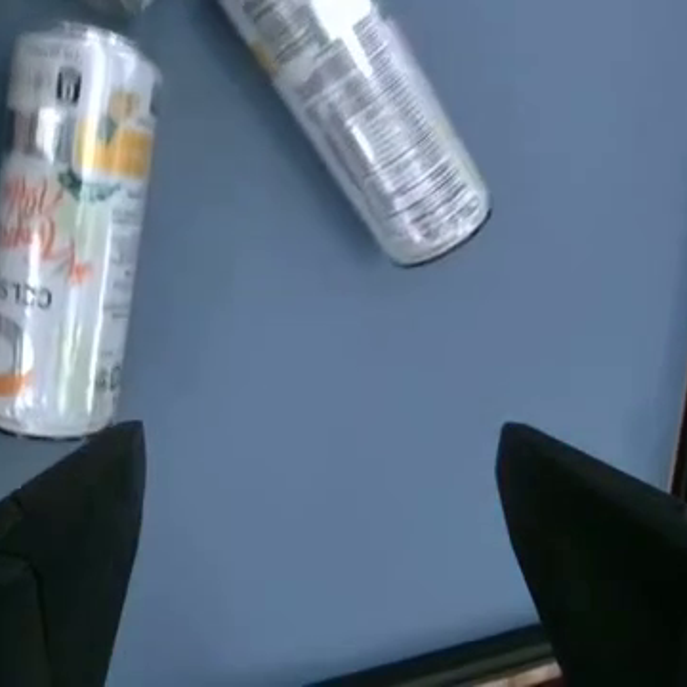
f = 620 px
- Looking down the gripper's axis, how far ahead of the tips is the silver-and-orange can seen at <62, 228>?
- 13.7cm.
